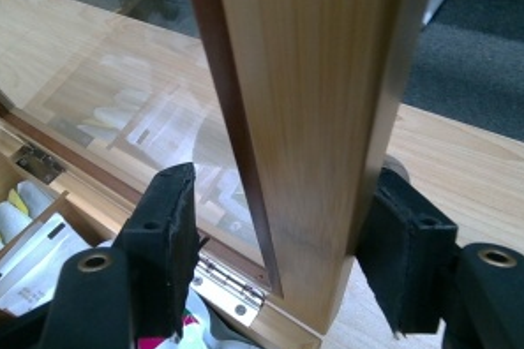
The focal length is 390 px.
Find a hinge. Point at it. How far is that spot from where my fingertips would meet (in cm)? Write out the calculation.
Where the fingertips would meet: pixel (271, 186), depth ≈ 11.2 cm
Hinge: pixel (221, 286), depth ≈ 17.0 cm
Ahead = object depth − fingertip depth = 17.0 − 11.2 = 5.8 cm
Right of the fingertips ≈ -1.7 cm
Down from the fingertips ≈ 4.8 cm
Straight-line distance = √(ahead² + right² + down²) = √(5.8² + (-1.7)² + 4.8²) = 7.7 cm
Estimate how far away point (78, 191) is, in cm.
20.8
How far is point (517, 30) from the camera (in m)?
1.41
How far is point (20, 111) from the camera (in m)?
0.23
